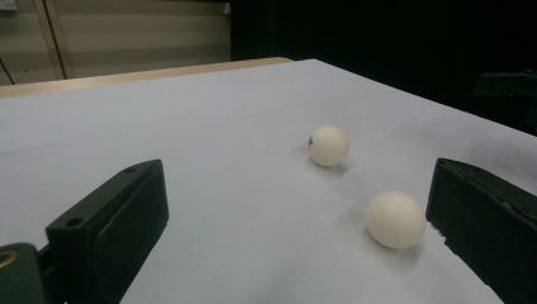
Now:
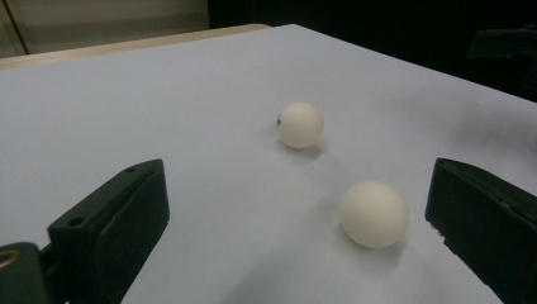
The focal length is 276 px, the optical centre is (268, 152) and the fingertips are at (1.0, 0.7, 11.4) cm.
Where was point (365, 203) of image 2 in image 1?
[389, 208]
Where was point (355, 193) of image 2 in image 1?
[379, 200]
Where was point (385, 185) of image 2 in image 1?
[405, 195]
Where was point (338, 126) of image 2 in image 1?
[360, 149]
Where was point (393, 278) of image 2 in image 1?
[412, 275]
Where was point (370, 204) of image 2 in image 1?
[393, 209]
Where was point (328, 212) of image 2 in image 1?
[354, 219]
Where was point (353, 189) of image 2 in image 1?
[378, 198]
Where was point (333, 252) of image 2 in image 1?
[360, 251]
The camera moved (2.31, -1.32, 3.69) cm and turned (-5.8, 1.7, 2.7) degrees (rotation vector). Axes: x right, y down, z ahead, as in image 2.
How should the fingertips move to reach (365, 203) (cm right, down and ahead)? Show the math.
Same point in image 1: (389, 208)
Lens distortion: small
With the camera's turn undone = (389, 208) rotated by (5.8, -1.7, -2.7) degrees = (380, 174)
Shift in y = 174 - 203 = -29 px
Pixels from centre = 174 - 152 = 22 px
Depth = (focal length × move down - pixels from centre × move ahead) / shift = (276 × (-1.32) - 22 × 3.69) / (-29) = (-364.32 - 81.18) / (-29) = -445.5 / (-29) = 15.4 cm
Right of the camera = (x - centre x) × depth / focal length = (365 - 268) × 15.4 / 276 = 5.4 cm
Down from the camera = (y - centre y) × depth / focal length = (203 - 152) × 15.4 / 276 = 2.8 cm
From the fingertips = (right, down, depth) - fingertips = (5.4, 2.8, 15.4) - (1.0, 0.7, 11.4) = (4.4, 2.1, 4.0) cm
Would closing now pinch that exact spot? no
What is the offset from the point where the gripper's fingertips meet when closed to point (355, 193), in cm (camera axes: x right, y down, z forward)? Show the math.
Same point in image 1: (379, 200)
Lens distortion: small
With the camera's turn undone = (379, 200) rotated by (5.8, -1.7, -2.7) degrees = (370, 166)
Shift in y = 166 - 193 = -27 px
Pixels from centre = 166 - 152 = 14 px
Depth = (focal length × move down - pixels from centre × move ahead) / shift = (276 × (-1.32) - 14 × 3.69) / (-27) = (-364.32 - 51.66) / (-27) = -415.98 / (-27) = 15.4 cm
Right of the camera = (x - centre x) × depth / focal length = (355 - 268) × 15.4 / 276 = 4.9 cm
Down from the camera = (y - centre y) × depth / focal length = (193 - 152) × 15.4 / 276 = 2.3 cm
From the fingertips = (right, down, depth) - fingertips = (4.9, 2.3, 15.4) - (1.0, 0.7, 11.4) = (3.9, 1.6, 4.0) cm
Would closing now pinch that exact spot? no
